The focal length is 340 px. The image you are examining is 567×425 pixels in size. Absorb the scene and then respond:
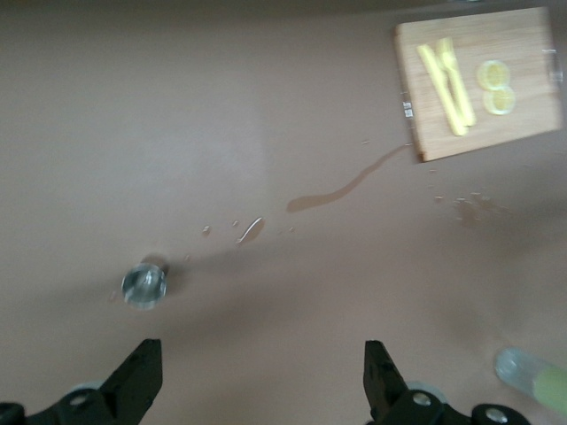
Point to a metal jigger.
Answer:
(143, 285)

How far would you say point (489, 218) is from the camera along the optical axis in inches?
26.00

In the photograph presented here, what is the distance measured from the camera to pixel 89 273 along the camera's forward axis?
0.480m

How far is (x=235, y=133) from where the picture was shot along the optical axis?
0.525 m

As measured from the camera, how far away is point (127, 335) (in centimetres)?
49.7

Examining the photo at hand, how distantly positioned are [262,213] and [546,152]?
596mm

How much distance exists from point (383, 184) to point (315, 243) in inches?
6.20

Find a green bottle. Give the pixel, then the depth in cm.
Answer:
(532,374), 62.1 cm

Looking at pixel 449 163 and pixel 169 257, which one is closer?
pixel 169 257

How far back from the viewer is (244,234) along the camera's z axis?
53.6 cm

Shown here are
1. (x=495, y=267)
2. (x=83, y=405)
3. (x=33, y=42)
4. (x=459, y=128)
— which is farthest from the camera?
(x=495, y=267)

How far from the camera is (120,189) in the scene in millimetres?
485

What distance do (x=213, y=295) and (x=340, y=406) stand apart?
304 mm

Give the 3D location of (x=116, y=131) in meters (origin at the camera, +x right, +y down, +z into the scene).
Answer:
(-0.239, -0.119, 0.480)

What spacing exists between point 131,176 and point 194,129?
11.3 cm

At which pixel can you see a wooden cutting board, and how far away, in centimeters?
(523, 133), 65.1 centimeters

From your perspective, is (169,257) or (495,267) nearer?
(169,257)

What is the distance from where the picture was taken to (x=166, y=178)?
19.73 inches

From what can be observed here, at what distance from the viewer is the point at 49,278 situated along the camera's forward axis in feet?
1.531

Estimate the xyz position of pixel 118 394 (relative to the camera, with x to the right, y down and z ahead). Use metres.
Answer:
(-0.056, 0.060, 0.114)
